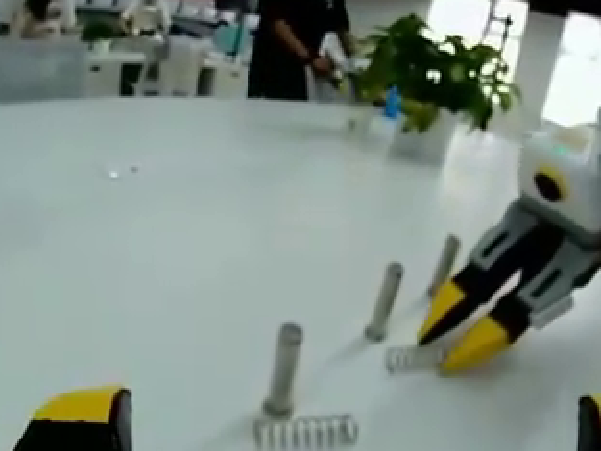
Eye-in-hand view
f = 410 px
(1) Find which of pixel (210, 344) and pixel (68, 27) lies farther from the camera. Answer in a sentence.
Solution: For pixel (210, 344) versus pixel (68, 27), the deeper object is pixel (68, 27).
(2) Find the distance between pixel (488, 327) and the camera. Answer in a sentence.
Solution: The camera depth at pixel (488, 327) is 0.235m.
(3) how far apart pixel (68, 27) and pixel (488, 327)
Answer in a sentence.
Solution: Measured point to point, pixel (68, 27) and pixel (488, 327) are 2.600m apart.
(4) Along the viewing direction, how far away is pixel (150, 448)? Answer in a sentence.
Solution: The distance between the lens and pixel (150, 448) is 0.172m.
